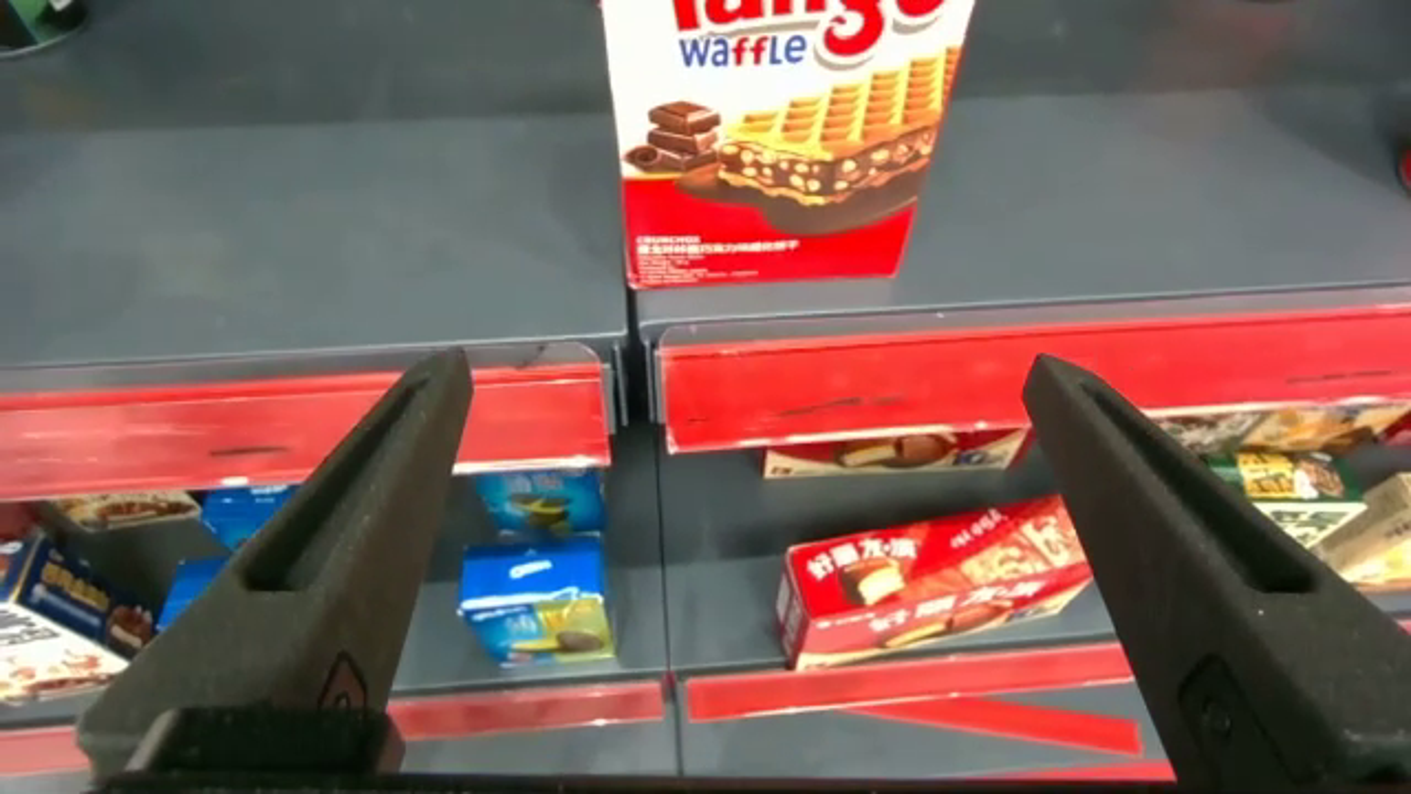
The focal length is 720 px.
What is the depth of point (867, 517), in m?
0.65
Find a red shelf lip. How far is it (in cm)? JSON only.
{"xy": [766, 393], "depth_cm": 25.0}
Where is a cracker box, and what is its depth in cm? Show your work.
Position in the image: (781, 95)
Edge pixels: (620, 144), (935, 144)
Apparent size = 935 - 620 = 315 px
Real size: about 9.4 cm
Distance = focal length * real size / apparent size = 720 * 9.4 / 315 = 21.5 cm
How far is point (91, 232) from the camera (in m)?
0.28
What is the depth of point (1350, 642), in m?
0.07
